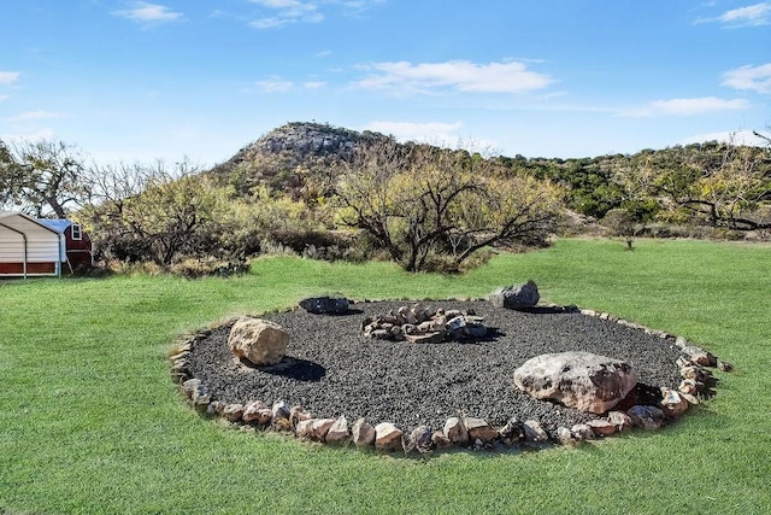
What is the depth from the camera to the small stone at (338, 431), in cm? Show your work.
Opposite edges: (341, 416), (341, 443)
Physical size across the line of sight ~ 22.9 cm
Size in the image = 443 - 416 = 27 px
Focal length ~ 600 px
Distance = focal length * physical size / size in the image = 600 * 22.9 / 27 = 508.9 cm
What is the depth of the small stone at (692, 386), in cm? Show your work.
Opposite edges: (679, 384), (703, 389)
Physical size across the line of sight ~ 25.0 cm
Size in the image = sqrt((703 - 679)**2 + (389 - 384)**2) = 25 px
Distance = focal length * physical size / size in the image = 600 * 25.0 / 25 = 600.0 cm
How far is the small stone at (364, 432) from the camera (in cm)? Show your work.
Opposite edges: (363, 418), (363, 447)
Physical size across the line of sight ~ 23.6 cm
Size in the image = 447 - 418 = 29 px
Distance = focal length * physical size / size in the image = 600 * 23.6 / 29 = 488.3 cm
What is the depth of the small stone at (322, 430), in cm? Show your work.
Opposite edges: (311, 425), (332, 425)
Physical size across the line of sight ~ 17.5 cm
Size in the image = 332 - 311 = 21 px
Distance = focal length * physical size / size in the image = 600 * 17.5 / 21 = 500.0 cm
